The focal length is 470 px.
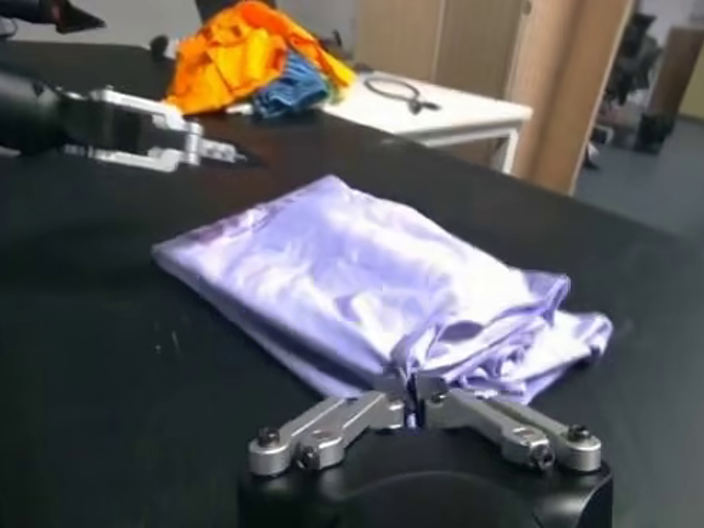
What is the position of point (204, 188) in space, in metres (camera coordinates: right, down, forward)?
(-0.162, -0.083, 0.533)

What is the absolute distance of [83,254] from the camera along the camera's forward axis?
1.295 feet

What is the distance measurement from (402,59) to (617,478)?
2.454 metres

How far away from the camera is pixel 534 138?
2.246 m

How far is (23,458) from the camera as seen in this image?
0.227 meters

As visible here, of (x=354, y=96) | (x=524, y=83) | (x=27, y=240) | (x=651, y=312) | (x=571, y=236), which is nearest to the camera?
(x=651, y=312)

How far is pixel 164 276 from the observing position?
37.3 cm

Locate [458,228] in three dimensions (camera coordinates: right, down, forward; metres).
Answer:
(0.109, -0.036, 0.475)

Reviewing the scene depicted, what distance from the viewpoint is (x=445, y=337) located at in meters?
0.264

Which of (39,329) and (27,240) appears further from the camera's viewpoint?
(27,240)

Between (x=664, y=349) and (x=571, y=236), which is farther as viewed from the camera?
(x=571, y=236)

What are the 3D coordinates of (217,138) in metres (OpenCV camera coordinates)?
(-0.199, -0.186, 0.719)

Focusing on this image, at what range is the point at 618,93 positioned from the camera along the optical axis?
5.041 metres

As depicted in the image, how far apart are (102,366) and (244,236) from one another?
122 millimetres

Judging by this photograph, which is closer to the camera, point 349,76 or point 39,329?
point 39,329

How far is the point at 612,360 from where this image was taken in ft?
0.987

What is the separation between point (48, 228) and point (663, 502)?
1.604 ft

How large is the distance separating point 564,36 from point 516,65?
1.273 ft

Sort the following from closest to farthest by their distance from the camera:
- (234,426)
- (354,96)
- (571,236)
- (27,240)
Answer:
(234,426), (27,240), (571,236), (354,96)

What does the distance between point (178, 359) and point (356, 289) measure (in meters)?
0.115

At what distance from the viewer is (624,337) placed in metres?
0.324

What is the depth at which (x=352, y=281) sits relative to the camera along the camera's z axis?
0.295 m

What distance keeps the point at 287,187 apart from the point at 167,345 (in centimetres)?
28.9
